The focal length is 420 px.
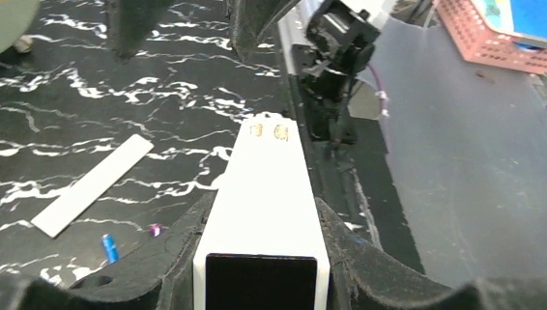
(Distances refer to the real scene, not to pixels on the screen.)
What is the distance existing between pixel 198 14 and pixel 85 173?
0.348 metres

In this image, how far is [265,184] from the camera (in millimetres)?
128

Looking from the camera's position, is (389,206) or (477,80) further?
(477,80)

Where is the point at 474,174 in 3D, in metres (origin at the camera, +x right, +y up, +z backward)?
(0.295, -0.028, -0.614)

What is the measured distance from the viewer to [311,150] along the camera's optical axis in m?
0.561

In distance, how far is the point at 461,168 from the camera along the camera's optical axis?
24.19 inches

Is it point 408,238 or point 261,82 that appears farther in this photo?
point 261,82

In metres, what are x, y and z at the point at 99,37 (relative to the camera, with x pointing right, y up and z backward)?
(-0.251, 0.170, -0.596)

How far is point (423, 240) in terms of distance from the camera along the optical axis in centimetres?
51.6

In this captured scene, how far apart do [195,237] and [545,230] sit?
0.626m

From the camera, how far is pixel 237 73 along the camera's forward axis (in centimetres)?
62.0

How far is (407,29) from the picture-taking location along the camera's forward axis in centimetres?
82.5

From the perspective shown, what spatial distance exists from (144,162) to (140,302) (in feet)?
1.454

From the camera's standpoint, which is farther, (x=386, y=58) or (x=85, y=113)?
(x=386, y=58)

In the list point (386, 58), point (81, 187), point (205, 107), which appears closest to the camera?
point (81, 187)

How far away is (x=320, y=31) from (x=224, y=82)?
0.511 feet

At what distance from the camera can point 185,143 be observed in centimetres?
51.7

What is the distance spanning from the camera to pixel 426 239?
0.518 meters

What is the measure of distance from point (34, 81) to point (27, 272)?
254 millimetres

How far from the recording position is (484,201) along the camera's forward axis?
58.5cm

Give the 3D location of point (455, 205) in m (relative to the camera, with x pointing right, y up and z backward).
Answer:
(0.247, -0.068, -0.565)

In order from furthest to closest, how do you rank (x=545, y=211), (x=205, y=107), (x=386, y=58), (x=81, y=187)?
(x=386, y=58)
(x=545, y=211)
(x=205, y=107)
(x=81, y=187)

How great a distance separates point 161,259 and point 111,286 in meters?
0.019
